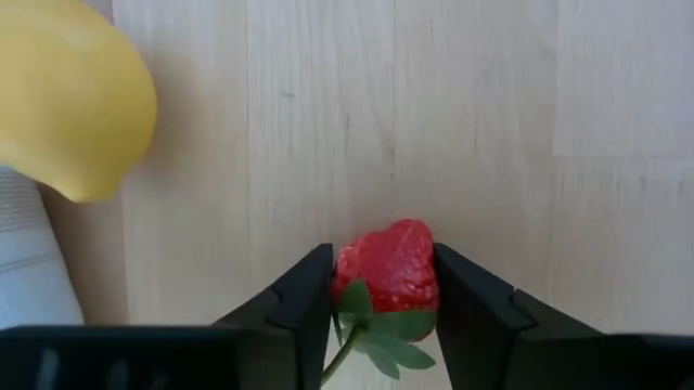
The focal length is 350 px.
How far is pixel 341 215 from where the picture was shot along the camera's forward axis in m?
0.112

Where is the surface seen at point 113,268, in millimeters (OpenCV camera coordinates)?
(-87, 26, 127)

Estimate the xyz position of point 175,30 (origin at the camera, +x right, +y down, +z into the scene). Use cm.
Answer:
(-5.8, -5.5, 11.5)

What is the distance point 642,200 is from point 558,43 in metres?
0.051

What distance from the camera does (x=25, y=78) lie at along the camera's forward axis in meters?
0.081

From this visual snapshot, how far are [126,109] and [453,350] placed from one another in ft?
0.346

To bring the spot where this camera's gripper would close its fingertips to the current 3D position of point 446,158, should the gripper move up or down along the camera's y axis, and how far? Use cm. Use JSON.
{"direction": "up", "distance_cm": 3.1}

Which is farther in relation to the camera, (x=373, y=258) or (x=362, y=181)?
(x=362, y=181)

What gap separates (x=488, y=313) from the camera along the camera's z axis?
0.066 metres

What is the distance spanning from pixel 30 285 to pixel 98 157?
0.048 meters

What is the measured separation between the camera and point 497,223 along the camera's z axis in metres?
0.106

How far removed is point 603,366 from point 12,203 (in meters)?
0.144

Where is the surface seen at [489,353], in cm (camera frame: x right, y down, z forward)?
(2.7, 3.0, 6.6)

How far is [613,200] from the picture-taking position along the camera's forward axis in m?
0.100

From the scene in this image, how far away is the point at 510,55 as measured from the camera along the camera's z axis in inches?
3.96

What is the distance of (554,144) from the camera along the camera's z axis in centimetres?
10.1

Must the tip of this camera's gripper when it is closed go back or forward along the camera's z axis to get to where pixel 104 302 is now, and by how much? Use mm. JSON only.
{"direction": "forward", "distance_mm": 19}

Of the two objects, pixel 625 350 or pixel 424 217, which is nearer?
pixel 625 350

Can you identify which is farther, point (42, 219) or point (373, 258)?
point (42, 219)

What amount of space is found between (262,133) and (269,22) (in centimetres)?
3.5

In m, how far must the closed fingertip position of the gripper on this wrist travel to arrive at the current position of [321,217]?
0.023

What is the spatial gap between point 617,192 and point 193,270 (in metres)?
0.136

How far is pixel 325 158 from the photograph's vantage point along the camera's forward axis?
0.111 metres

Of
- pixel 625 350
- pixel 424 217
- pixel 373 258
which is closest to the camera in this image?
pixel 625 350

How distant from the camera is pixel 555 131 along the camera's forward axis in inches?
3.97

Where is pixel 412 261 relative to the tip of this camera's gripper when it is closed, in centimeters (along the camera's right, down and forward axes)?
(0.6, -0.3, -2.1)

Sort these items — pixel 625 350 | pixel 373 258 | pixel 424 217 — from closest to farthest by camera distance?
pixel 625 350 → pixel 373 258 → pixel 424 217
